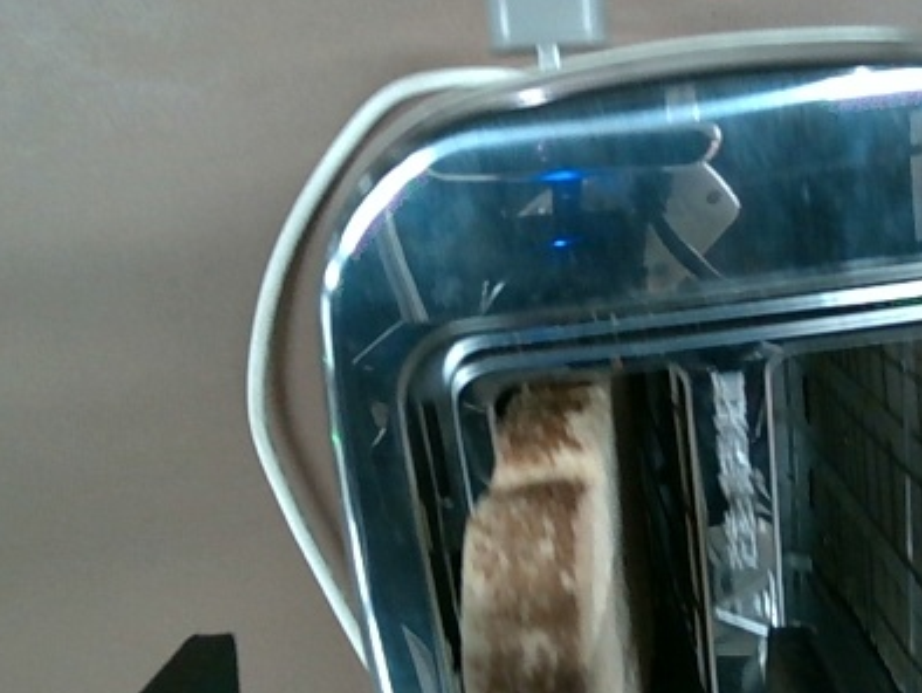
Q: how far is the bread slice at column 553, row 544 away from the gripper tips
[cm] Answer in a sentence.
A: The gap between the jaw tips and the bread slice at column 553, row 544 is about 3.3cm.
